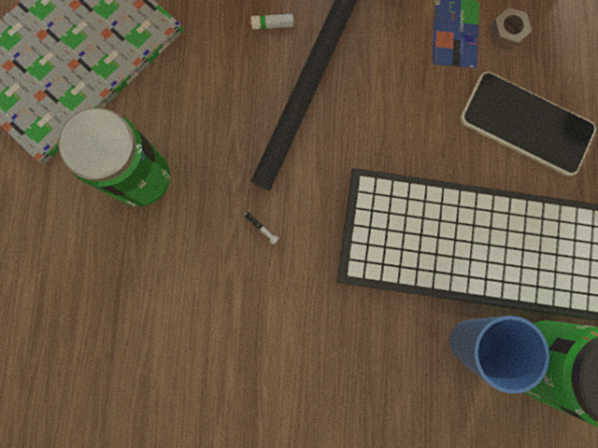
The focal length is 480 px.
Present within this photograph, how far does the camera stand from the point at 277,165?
525mm

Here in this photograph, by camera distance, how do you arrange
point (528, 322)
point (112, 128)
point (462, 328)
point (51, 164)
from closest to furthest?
point (112, 128) < point (528, 322) < point (462, 328) < point (51, 164)

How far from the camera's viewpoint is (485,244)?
0.530 metres

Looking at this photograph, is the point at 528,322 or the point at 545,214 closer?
the point at 528,322

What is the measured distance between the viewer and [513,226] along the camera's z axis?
20.90 inches

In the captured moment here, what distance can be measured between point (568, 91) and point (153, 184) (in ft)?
1.613

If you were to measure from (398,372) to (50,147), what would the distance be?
0.456 metres

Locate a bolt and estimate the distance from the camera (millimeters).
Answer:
(263,230), 527 millimeters

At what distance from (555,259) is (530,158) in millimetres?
120

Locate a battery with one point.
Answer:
(271, 21)

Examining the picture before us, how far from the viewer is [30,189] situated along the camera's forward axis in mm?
535

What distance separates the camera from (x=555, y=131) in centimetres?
55.6

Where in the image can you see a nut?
(515, 22)

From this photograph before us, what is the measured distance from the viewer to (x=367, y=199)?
1.736 feet

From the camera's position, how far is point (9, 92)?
1.753 feet

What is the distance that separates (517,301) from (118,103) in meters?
0.501

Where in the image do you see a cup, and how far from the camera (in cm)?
[502, 351], 50.4 cm

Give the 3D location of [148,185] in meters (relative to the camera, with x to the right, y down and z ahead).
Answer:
(-0.150, -0.039, 0.476)

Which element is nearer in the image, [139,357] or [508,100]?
[139,357]

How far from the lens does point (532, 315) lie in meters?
0.536

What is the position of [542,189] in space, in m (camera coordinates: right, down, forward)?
(0.282, -0.041, 0.555)
